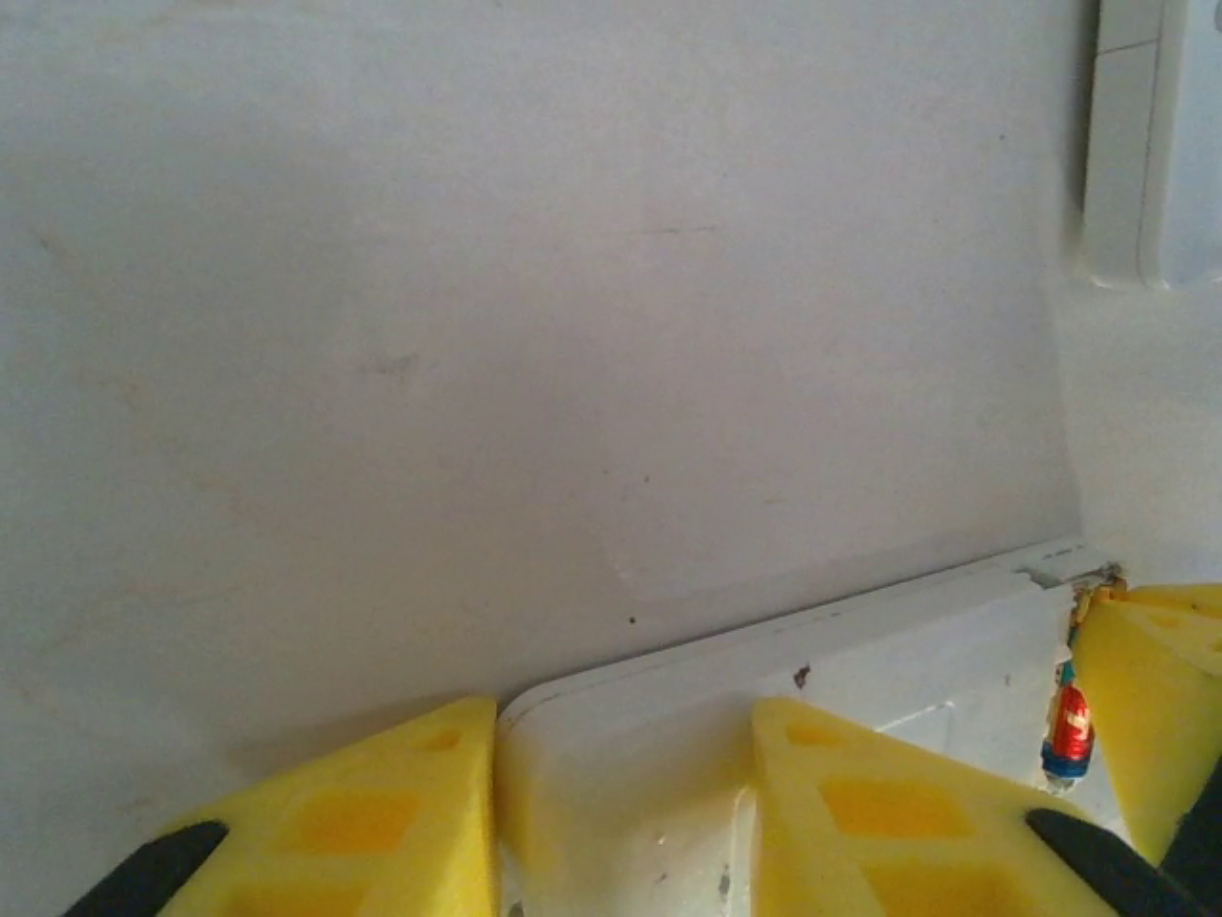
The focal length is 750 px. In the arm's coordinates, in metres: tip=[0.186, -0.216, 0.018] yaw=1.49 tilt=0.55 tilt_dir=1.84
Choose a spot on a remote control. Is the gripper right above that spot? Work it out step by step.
Remote control: at (898, 640)
Going straight down, the gripper lands at: (624, 737)
Gap right in the picture ≈ 0.042 m
Gap up in the picture ≈ 0.004 m
Picture right, in the arm's axes = (cos(yaw), sin(yaw)) = (cos(1.49), sin(1.49)) = (0.081, 0.997)
Picture up, in the arm's axes = (-sin(yaw), cos(yaw)) = (-0.997, 0.081)
Move = gap right × picture right + gap up × picture up = 0.042 × (0.081, 0.997) + 0.004 × (-0.997, 0.081) = (-0.001, 0.042) m
Goal = tip + move = (0.186, -0.216) + (-0.001, 0.042) = (0.185, -0.174) m
Length of the move = √((-0.001)² + 0.042²) = 0.042 m
Lined up (within 0.02 m)? 0.042 ≥ 0.02, so no
